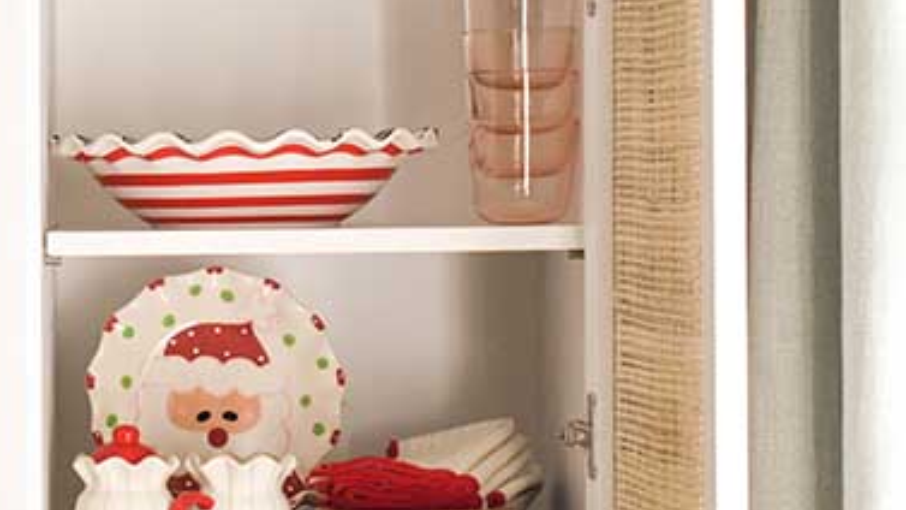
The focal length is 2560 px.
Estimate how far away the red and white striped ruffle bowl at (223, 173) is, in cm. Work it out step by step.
Edges: (57, 144), (434, 144)
True span ~ 31.8 cm
Span in the image = 434 - 57 = 377 px
Depth = focal length * true span / span in the image = 2560 * 31.8 / 377 = 215.9 cm
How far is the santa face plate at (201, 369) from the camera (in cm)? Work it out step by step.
Edges: (86, 370), (344, 370)
True span ~ 22.8 cm
Span in the image = 344 - 86 = 258 px
Depth = focal length * true span / span in the image = 2560 * 22.8 / 258 = 226.2 cm
